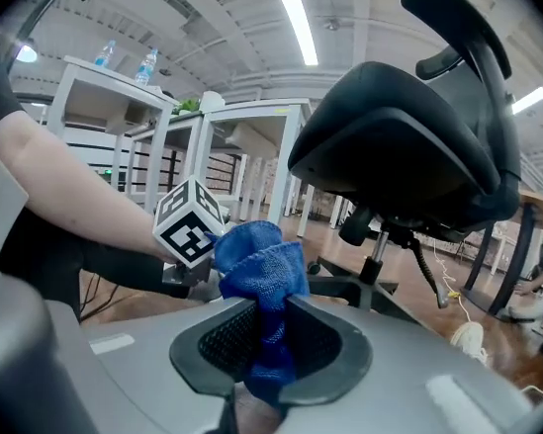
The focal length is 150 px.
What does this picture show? A low, wide-angle view of a gripper holding a blue cloth in a room with white tables and a black office chair, with a person's arm and a cube with black-and-white markers to the left.
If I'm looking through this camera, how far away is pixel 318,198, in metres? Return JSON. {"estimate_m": 2.686}
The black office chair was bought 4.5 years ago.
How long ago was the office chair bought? 4.5 years ago
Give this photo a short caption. Gripper holding a blue cloth
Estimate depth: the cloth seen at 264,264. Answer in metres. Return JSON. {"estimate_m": 0.104}
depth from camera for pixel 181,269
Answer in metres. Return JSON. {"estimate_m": 0.214}
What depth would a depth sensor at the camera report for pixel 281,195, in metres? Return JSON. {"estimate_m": 0.599}
